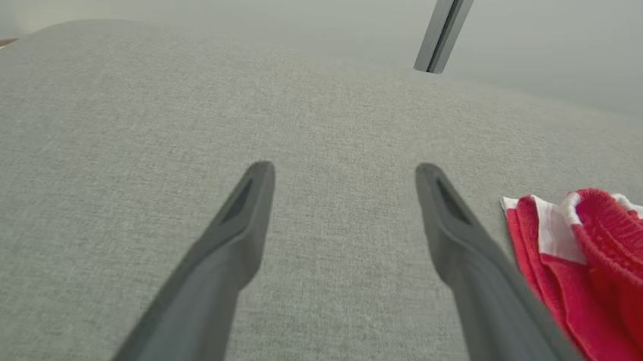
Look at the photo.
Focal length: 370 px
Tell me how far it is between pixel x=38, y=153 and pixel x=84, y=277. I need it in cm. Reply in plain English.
10.6 cm or so.
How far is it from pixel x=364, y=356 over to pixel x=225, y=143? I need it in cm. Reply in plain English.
~16.8 cm
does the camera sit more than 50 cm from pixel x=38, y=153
no
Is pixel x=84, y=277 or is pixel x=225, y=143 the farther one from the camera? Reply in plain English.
pixel x=225, y=143
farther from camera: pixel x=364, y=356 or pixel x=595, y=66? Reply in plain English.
That's pixel x=595, y=66.
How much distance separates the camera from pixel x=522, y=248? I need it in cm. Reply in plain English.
The depth is 22.6 cm.
